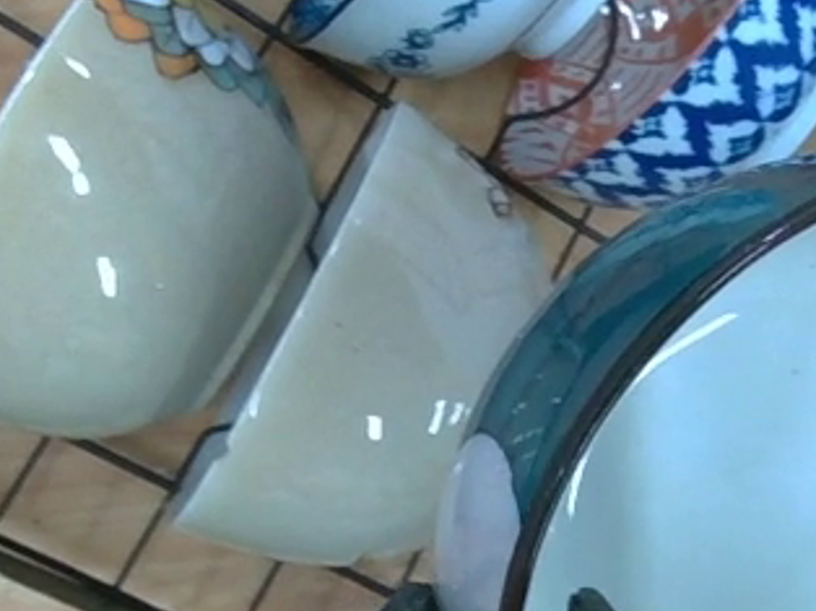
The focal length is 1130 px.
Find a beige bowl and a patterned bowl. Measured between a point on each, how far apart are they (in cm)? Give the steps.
Beige bowl: pixel (126, 224), depth ≈ 21.6 cm
Patterned bowl: pixel (684, 102), depth ≈ 26.9 cm
Gap across the image ≈ 12.3 cm
Depth gap = 26.9 - 21.6 = 5.3 cm
Straight-line distance = sqrt(gap across the image^2 + depth gap^2) = sqrt(12.3^2 + 5.3^2) = 13.4 cm
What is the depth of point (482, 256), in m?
0.242
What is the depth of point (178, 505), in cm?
25.0
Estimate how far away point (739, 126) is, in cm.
27.9
